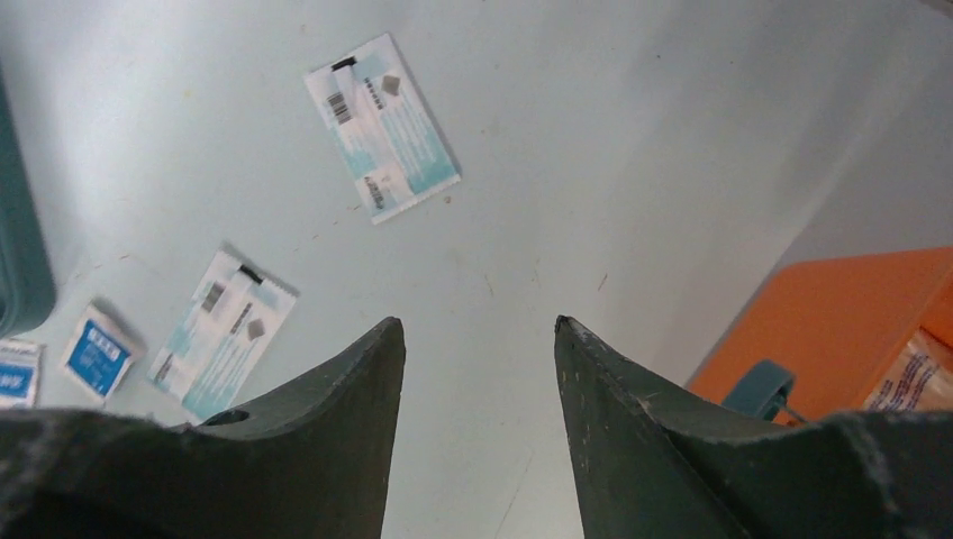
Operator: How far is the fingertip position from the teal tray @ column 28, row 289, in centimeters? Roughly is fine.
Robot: 31 centimeters
